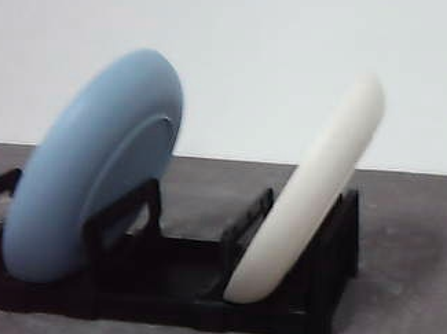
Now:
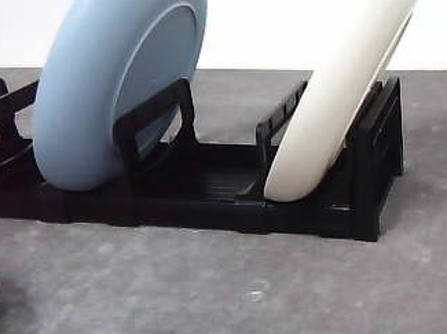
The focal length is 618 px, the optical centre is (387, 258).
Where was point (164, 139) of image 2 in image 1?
[129, 231]
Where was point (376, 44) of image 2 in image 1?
[336, 173]
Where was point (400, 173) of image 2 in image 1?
[355, 275]
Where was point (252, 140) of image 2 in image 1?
[215, 237]
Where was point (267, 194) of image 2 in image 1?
[228, 296]
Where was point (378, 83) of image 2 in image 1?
[339, 195]
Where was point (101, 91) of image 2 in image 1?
[74, 195]
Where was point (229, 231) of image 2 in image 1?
[186, 328]
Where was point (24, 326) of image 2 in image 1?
out of view
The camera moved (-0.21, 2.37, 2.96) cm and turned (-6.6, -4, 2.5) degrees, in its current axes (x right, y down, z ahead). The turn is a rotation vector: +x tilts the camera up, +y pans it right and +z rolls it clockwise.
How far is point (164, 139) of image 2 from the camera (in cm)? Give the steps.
Same point in image 1: (129, 231)
Lens distortion: small
Without the rotation = (129, 231) rotated by (6.6, 4, -2.5) degrees = (173, 171)
Parallax in y = 171 - 139 = 32 px
Pixels from centre = 171 - 258 = -87 px
Depth = (focal length * move down - pixels from centre * move ahead) / parallax = (618 * 2.37 - (-87) * 2.96) / 32 = (1464.66 - (-257.52)) / 32 = 1722.18 / 32 = 53.8 cm
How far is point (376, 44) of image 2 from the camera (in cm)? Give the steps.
Same point in image 1: (336, 173)
Lens distortion: small
Without the rotation = (336, 173) rotated by (6.6, 4, -2.5) degrees = (373, 101)
Parallax in y = 101 - 44 = 57 px
Pixels from centre = 101 - 258 = -157 px
Depth = (focal length * move down - pixels from centre * move ahead) / parallax = (618 * 2.37 - (-157) * 2.96) / 57 = (1464.66 - (-464.72)) / 57 = 1929.38 / 57 = 33.8 cm
